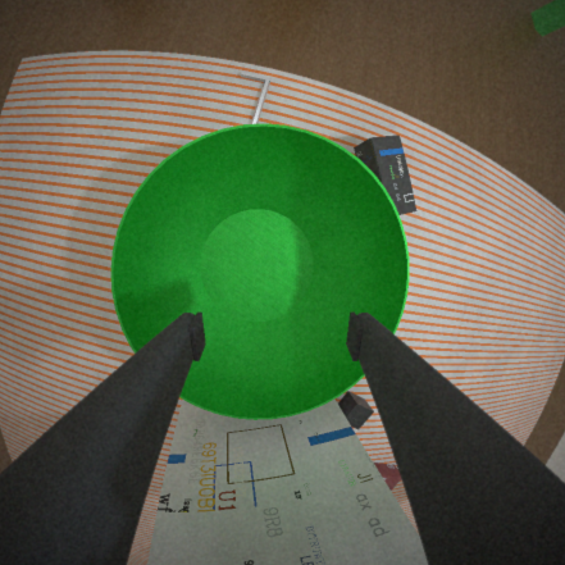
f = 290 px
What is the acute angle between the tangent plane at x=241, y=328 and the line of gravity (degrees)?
49°

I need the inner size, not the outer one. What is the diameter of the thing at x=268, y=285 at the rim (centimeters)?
16.6 cm

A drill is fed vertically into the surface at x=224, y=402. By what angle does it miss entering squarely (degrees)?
83°

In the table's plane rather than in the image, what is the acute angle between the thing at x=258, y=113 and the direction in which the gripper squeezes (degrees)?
76°

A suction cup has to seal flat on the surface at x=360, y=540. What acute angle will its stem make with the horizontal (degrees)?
0°

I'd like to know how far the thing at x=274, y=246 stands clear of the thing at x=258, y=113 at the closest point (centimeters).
3.2 cm

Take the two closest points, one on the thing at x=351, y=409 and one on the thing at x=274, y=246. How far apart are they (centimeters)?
6.9 cm

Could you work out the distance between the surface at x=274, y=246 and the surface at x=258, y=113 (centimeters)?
10.4 cm

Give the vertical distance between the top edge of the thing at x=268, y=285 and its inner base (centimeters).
7.0 cm

